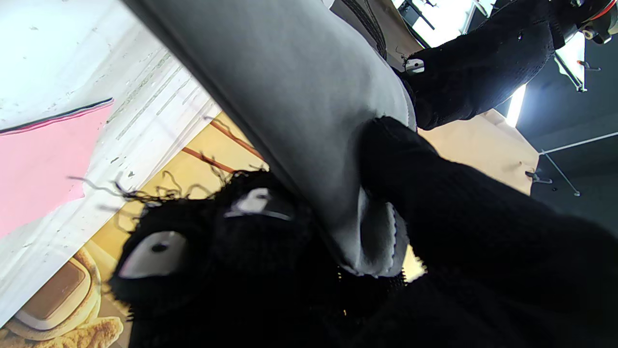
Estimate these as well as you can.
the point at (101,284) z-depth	442 millimeters
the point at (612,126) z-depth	2502 millimeters
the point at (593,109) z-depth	2563 millimeters
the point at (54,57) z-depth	159 millimeters
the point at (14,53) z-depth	137 millimeters
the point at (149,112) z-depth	317 millimeters
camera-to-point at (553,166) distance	3025 millimeters
